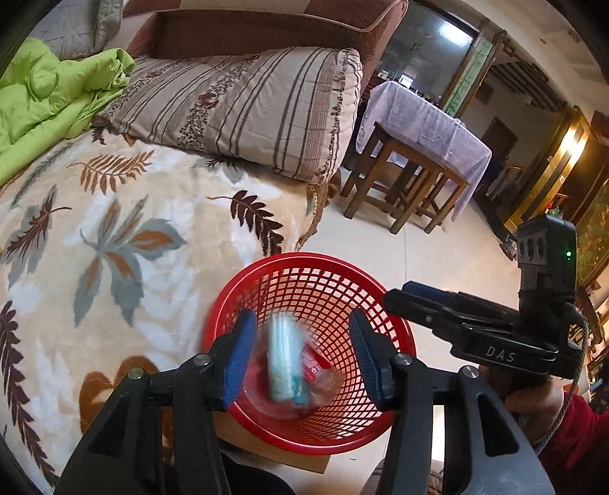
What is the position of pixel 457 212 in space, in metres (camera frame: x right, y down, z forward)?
(1.191, -0.317, 1.507)

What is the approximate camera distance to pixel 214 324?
0.183 meters

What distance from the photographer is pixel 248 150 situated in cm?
34.7

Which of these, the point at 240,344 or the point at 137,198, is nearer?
the point at 240,344

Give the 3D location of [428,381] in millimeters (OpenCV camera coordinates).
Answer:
(40, 41, 59)

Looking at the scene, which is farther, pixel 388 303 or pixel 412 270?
pixel 412 270

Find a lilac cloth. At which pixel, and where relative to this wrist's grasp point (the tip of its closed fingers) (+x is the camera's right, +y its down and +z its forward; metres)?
[430, 122], offset (0.860, -0.923, 1.100)

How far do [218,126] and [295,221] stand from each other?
21.8 centimetres

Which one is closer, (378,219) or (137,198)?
(137,198)

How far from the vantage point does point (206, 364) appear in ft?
0.233

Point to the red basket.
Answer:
[396, 324]

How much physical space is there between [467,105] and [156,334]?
335.3cm

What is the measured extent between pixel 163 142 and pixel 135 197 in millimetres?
175

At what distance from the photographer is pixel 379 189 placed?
146.3cm

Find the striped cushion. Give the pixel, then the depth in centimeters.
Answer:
(259, 114), 33.9 centimeters

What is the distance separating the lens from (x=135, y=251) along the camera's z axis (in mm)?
206

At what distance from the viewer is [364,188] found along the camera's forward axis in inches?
42.27

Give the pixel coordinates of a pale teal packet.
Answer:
(284, 362)

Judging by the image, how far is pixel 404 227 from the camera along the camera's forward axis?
136.7cm

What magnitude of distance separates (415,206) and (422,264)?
0.318 metres

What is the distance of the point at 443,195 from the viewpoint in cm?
145.8
